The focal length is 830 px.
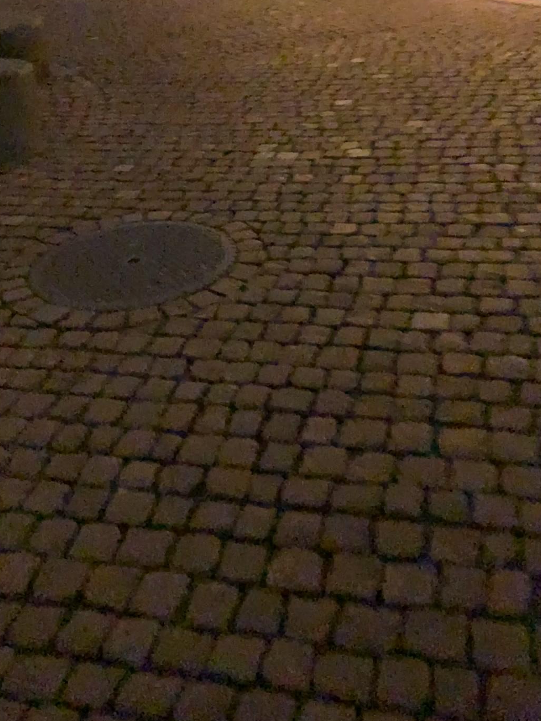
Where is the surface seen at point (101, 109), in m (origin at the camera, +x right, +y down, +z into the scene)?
(-0.96, -1.42, 4.61)

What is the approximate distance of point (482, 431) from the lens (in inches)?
76.7

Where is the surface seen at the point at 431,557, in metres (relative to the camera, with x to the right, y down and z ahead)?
(0.31, 0.38, 1.64)

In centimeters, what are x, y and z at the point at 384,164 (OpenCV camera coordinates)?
(49, -84, 353)

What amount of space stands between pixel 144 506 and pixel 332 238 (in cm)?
141

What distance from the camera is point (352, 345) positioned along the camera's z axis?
2322 mm

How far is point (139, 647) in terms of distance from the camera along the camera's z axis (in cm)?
152

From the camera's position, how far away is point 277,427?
204cm

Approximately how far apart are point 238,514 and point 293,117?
114 inches

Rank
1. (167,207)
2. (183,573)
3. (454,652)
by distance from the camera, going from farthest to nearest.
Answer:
1. (167,207)
2. (183,573)
3. (454,652)

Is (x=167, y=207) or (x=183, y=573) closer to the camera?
(x=183, y=573)

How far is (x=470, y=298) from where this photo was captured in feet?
8.13

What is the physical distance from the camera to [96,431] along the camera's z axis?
2.09 meters

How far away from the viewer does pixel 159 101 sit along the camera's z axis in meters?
4.65

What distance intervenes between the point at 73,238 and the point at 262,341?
1086 millimetres

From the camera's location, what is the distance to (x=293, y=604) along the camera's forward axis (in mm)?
1571

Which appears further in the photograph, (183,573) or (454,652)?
(183,573)

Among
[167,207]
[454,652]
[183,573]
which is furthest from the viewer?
[167,207]

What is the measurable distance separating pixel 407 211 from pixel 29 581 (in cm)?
199

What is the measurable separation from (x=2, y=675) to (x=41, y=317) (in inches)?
52.5

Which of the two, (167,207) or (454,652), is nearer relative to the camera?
(454,652)

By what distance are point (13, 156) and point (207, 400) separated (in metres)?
2.36

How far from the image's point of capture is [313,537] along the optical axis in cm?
171
